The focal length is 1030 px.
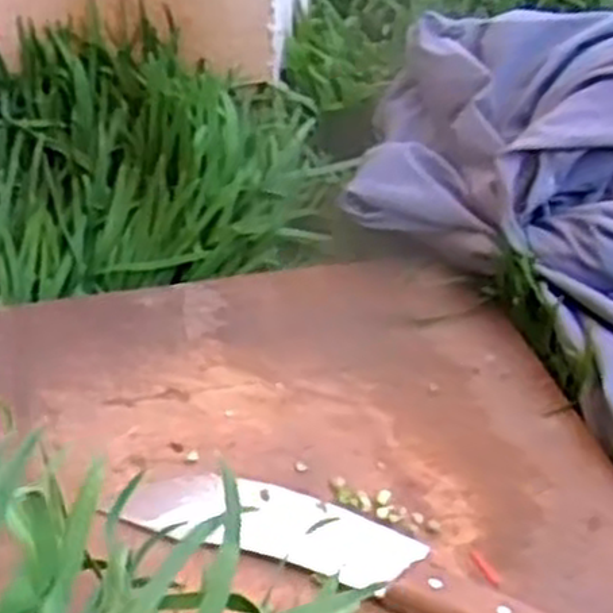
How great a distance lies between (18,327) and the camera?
735 mm

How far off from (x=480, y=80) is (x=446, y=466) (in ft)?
1.15

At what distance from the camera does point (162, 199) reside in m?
0.83

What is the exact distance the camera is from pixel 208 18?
0.87m

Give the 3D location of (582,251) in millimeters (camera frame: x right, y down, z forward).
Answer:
(196, -39, 734)

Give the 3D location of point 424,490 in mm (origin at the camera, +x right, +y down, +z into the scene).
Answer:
(74, 116, 642)

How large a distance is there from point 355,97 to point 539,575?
48.9 centimetres

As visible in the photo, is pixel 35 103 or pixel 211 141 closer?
pixel 211 141

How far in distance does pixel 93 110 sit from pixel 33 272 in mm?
154

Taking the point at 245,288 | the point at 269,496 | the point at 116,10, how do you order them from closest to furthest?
the point at 269,496, the point at 245,288, the point at 116,10

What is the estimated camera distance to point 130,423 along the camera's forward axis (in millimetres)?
662

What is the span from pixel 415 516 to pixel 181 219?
32.9 centimetres

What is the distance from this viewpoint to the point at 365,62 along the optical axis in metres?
1.03

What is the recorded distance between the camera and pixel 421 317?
791 mm

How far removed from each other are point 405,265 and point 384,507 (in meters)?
0.26

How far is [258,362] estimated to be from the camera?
726mm

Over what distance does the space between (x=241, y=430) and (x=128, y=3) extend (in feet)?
1.34

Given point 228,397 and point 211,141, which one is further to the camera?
point 211,141

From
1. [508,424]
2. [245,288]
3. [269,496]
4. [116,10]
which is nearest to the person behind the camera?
[269,496]

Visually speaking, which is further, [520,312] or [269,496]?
[520,312]

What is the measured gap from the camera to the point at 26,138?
2.957 feet

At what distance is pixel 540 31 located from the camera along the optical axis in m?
0.87

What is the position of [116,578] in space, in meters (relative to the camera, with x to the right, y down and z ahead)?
(-0.076, 0.109, 0.406)
